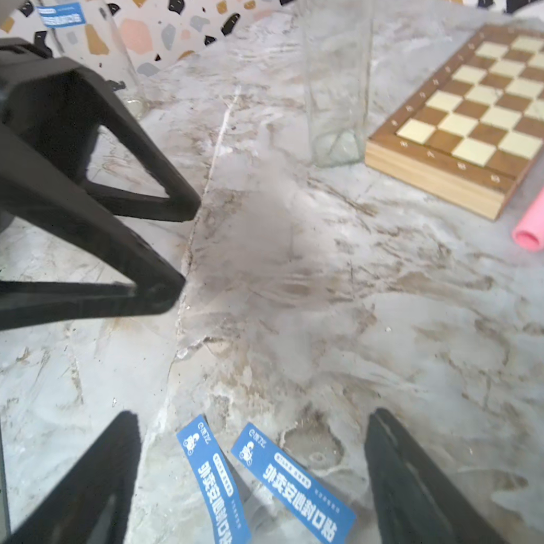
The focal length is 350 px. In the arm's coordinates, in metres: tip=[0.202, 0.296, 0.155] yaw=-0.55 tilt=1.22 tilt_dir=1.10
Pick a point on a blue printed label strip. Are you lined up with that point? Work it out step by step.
Blue printed label strip: at (328, 519)
Going straight down, the gripper lands at: (303, 506)
Error right in the picture: about 0.013 m
Error up in the picture: about -0.006 m
Picture right, in the arm's axes = (cos(yaw), sin(yaw)) = (cos(-0.55), sin(-0.55)) = (0.853, -0.523)
Picture up, in the arm's axes = (-sin(yaw), cos(yaw)) = (0.523, 0.853)
Move = error right * picture right + error up * picture up = 0.013 * (0.853, -0.523) + (-0.006) * (0.523, 0.853) = (0.008, -0.012) m
Target = tip + move = (0.202, 0.296) + (0.008, -0.012) = (0.210, 0.284) m
Length of the move = sqrt(0.008^2 + (-0.012)^2) = 0.014 m
Lined up (within 0.02 m)? 0.014 < 0.02, so yes
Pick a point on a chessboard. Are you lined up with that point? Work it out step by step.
Chessboard: at (461, 142)
Going straight down, the gripper lands at: (303, 506)
Error right in the picture: about 0.159 m
Error up in the picture: about 0.230 m
Picture right, in the arm's axes = (cos(yaw), sin(yaw)) = (cos(-0.55), sin(-0.55)) = (0.853, -0.523)
Picture up, in the arm's axes = (-sin(yaw), cos(yaw)) = (0.523, 0.853)
Move = error right * picture right + error up * picture up = 0.159 * (0.853, -0.523) + 0.230 * (0.523, 0.853) = (0.256, 0.113) m
Target = tip + move = (0.202, 0.296) + (0.256, 0.113) = (0.458, 0.409) m
Length of the move = sqrt(0.256^2 + 0.113^2) = 0.280 m
Lined up (within 0.02 m)? 0.280 >= 0.02, so no
